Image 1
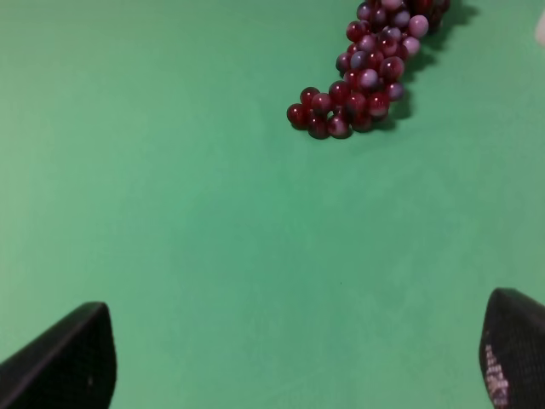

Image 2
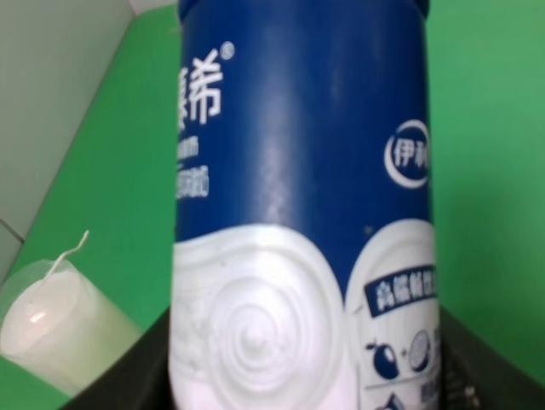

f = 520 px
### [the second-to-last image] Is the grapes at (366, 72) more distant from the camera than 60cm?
No

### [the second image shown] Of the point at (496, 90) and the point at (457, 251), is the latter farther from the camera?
No

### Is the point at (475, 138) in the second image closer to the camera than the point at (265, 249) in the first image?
Yes

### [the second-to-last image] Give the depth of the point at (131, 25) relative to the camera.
About 55.8cm

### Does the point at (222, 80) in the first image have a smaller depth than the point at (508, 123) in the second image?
No

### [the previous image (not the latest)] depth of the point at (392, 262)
About 36.9cm

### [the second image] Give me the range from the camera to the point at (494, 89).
About 31.8cm

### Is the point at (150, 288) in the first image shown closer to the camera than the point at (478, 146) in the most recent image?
No

